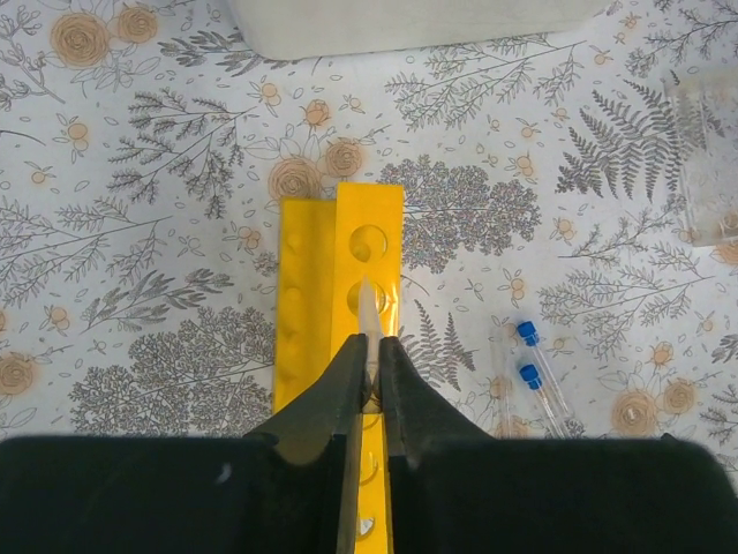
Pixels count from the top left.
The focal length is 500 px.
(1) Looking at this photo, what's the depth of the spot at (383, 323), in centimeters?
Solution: 28.0
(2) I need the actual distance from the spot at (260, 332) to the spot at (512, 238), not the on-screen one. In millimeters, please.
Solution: 206
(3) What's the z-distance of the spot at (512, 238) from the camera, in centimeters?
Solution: 38.5
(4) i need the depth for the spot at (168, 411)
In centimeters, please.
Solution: 35.8
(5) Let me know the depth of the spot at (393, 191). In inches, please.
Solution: 11.2
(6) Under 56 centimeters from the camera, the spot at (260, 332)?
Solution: yep
